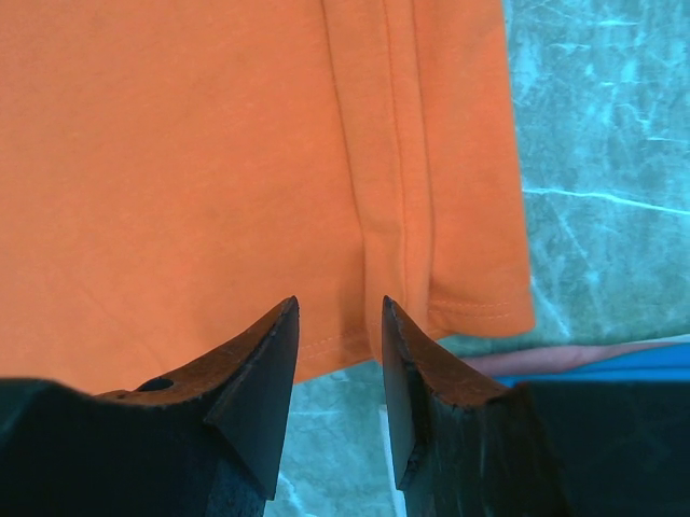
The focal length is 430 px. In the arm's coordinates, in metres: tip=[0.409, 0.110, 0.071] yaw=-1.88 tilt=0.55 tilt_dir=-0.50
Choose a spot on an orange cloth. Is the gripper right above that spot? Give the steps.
Orange cloth: pixel (211, 161)
Going straight down, the gripper lands at: (330, 255)
Gap right in the picture ≈ -0.050 m
Gap up in the picture ≈ 0.045 m
Picture right, in the arm's axes = (cos(yaw), sin(yaw)) = (cos(-1.88), sin(-1.88)) = (-0.304, -0.953)
Picture up, in the arm's axes = (-sin(yaw), cos(yaw)) = (0.953, -0.304)
Move = gap right * picture right + gap up * picture up = -0.050 * (-0.304, -0.953) + 0.045 * (0.953, -0.304) = (0.058, 0.034) m
Goal = tip + move = (0.409, 0.110) + (0.058, 0.034) = (0.467, 0.144) m
Distance to move = sqrt(0.058^2 + 0.034^2) = 0.067 m
Lined up (within 0.02 m)? 0.067 >= 0.02, so no
